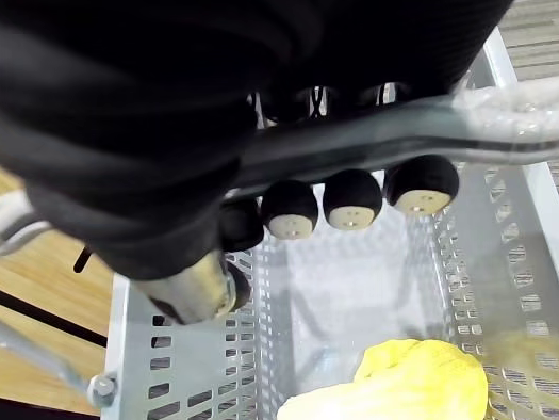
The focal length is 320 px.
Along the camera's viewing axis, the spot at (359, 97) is 8.0 centimetres out.
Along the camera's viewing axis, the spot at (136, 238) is 6.3 centimetres out.
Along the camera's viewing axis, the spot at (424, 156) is 8.3 centimetres out.
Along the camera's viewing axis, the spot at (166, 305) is 8.7 centimetres out.
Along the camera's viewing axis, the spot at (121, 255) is 6.7 centimetres out.
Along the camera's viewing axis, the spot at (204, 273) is 8.2 centimetres out.
